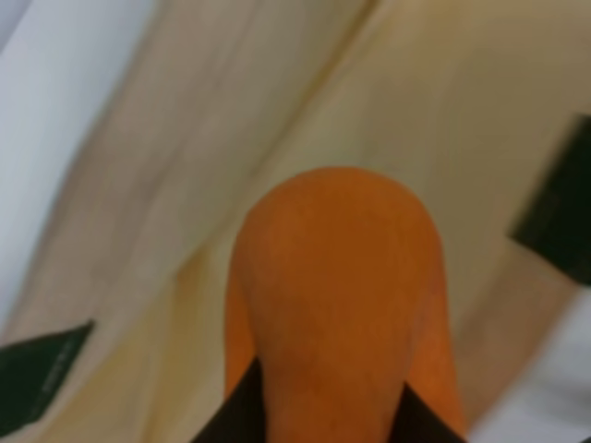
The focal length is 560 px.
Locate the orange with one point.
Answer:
(337,295)

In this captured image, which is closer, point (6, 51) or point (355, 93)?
point (355, 93)

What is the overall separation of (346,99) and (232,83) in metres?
0.060

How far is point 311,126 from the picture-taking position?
0.282 metres

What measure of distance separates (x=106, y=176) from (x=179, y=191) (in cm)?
4.2

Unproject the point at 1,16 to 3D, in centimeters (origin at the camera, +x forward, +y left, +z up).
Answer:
(35.6, 18.6, 13.0)

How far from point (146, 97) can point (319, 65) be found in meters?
0.093

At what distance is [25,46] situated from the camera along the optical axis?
0.329 metres

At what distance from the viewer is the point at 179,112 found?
29.4 cm

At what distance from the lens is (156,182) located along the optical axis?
29.4cm

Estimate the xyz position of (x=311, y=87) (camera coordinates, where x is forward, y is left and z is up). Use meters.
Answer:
(0.284, -0.007, 0.068)

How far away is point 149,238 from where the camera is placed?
293 mm

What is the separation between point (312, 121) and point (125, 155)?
0.101 m

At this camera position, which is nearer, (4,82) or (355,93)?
(355,93)

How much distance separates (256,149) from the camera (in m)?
0.287

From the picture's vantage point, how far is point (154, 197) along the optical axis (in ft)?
0.963

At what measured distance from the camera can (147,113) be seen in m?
0.297
